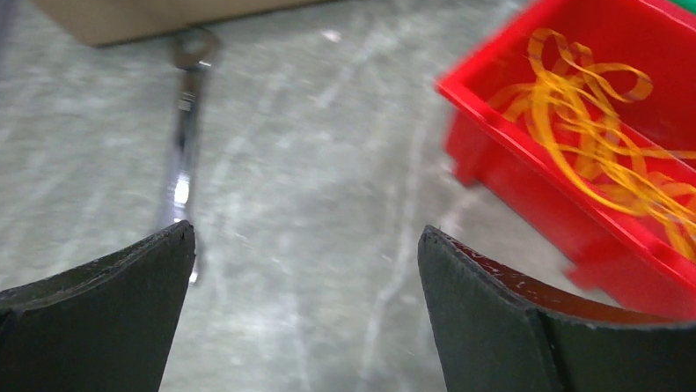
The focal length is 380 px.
The red bin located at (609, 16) — how far ahead of the fingertips along the approach axis?
0.131 m
How far does the red bin sit to either side of the jaws?
0.169 m to the right
